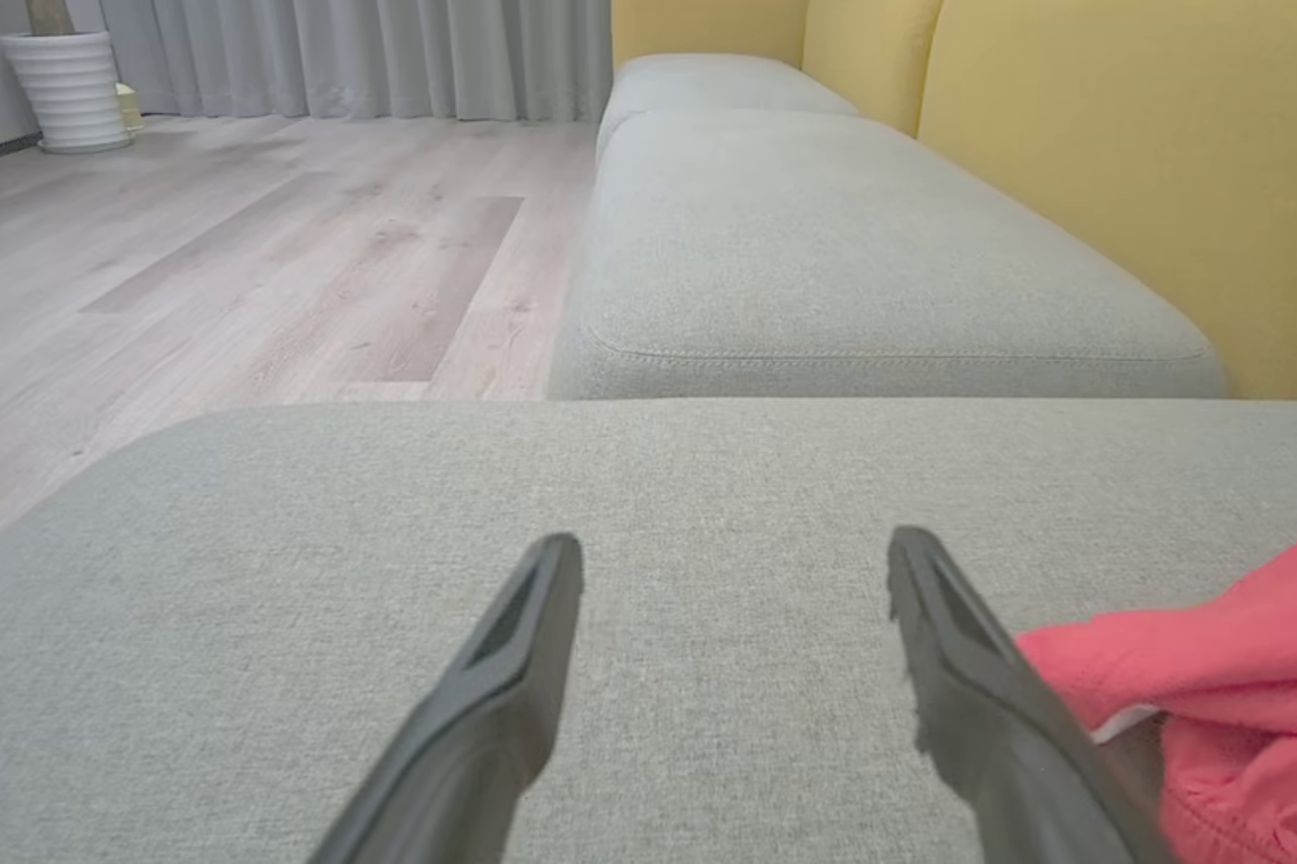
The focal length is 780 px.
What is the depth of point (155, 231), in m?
1.885
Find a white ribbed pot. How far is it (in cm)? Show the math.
Location: (61, 66)
Endpoints: (28, 98), (115, 80)
Apparent size = √((115 - 28)² + (98 - 80)²) = 89 px
Actual size ≈ 27.8 cm
Distance from the camera = focal length × actual size / apparent size = 780 × 27.8 / 89 = 243.6 cm
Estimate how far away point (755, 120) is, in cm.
127.8
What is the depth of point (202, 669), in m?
0.253
